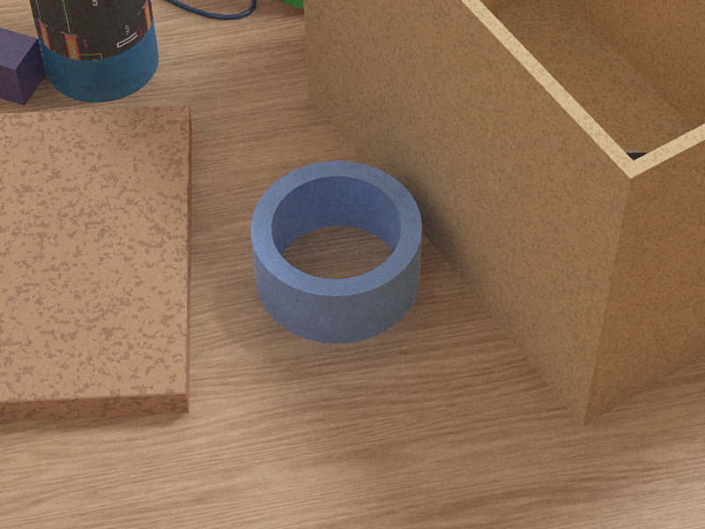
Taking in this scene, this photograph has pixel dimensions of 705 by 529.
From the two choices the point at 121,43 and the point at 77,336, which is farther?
the point at 121,43

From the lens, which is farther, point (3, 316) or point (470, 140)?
point (3, 316)

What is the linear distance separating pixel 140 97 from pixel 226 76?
5.9 cm

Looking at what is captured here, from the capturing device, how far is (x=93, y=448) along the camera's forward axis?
3.097ft

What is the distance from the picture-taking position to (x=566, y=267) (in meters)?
0.875

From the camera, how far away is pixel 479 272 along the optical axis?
981 millimetres

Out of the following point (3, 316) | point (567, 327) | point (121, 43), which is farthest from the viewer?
point (121, 43)

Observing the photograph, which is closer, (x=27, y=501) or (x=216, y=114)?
(x=27, y=501)

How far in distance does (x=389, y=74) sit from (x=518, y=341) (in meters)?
0.172

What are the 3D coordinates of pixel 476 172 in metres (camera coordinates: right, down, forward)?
(0.068, -0.051, 0.921)

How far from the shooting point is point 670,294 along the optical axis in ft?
2.912

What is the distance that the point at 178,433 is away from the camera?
0.949m

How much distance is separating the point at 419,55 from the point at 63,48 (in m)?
0.266

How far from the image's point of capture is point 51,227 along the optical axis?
3.316 ft

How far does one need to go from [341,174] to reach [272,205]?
1.84 inches

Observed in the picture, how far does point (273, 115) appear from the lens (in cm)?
109.2

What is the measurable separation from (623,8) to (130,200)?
342mm

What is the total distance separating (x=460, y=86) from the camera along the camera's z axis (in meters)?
0.889

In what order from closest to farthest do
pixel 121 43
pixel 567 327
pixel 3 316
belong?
1. pixel 567 327
2. pixel 3 316
3. pixel 121 43

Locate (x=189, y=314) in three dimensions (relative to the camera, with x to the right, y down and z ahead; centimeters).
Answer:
(-9.7, 3.0, 99.5)

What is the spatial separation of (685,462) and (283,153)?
323 millimetres

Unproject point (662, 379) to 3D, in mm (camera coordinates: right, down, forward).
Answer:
(178, 66, 965)

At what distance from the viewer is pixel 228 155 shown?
3.515ft
